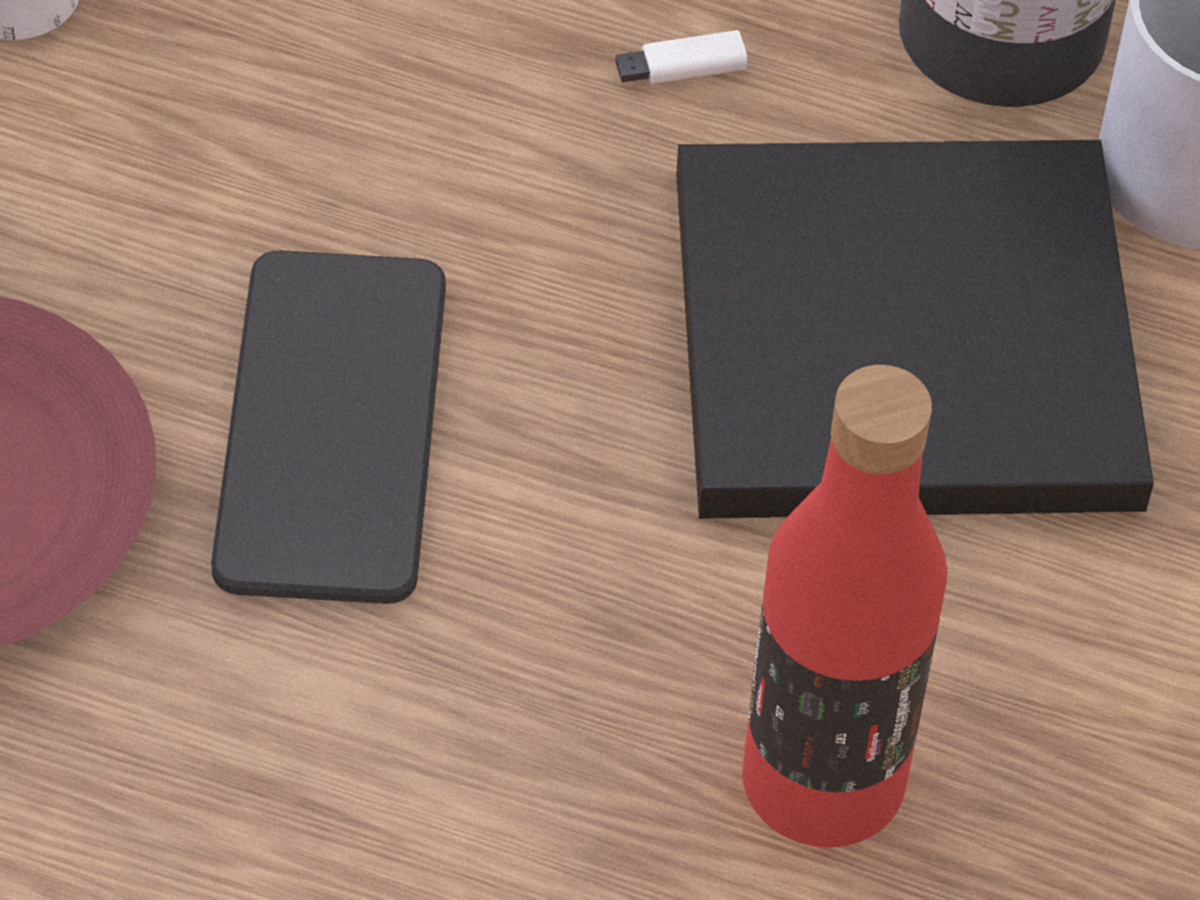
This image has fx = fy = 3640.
> Does the bottle @ x=848, y=626 appear closer to the camera than the box @ x=918, y=295 in this picture?
yep
> So how far away from us is the phone @ x=330, y=428 in this picture? [feet]
The camera depth at the phone @ x=330, y=428 is 4.6ft.
> Checking: how far is the plug @ x=684, y=58 from my camera right now? [feet]
In camera coordinates, the plug @ x=684, y=58 has a depth of 4.9ft.
> The spot at pixel x=931, y=433 is how far from the camera? [feet]
Judging by eye, the spot at pixel x=931, y=433 is 4.5ft from the camera.
> How far is the bottle @ x=848, y=626 to the spot at pixel x=931, y=433? [feet]
The vector from the bottle @ x=848, y=626 to the spot at pixel x=931, y=433 has a length of 0.7ft.
> Depth to the spot at pixel x=911, y=279, please. [feet]
The distance between the lens and the spot at pixel x=911, y=279 is 4.7ft.
